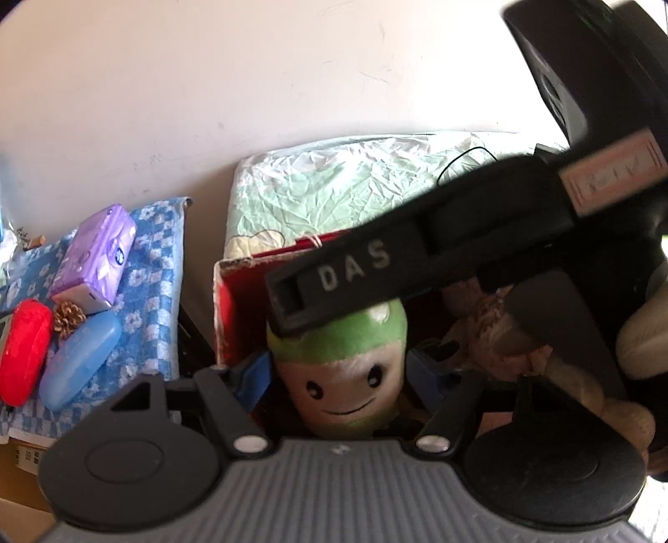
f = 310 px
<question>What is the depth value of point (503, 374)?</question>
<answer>That's 16.6 cm.</answer>
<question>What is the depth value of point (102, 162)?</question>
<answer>That's 43.8 cm.</answer>
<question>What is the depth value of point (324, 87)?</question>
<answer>That's 47.0 cm.</answer>
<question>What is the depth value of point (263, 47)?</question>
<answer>That's 39.1 cm.</answer>
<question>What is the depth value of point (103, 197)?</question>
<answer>That's 48.8 cm.</answer>
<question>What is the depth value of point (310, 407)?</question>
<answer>That's 15.0 cm.</answer>
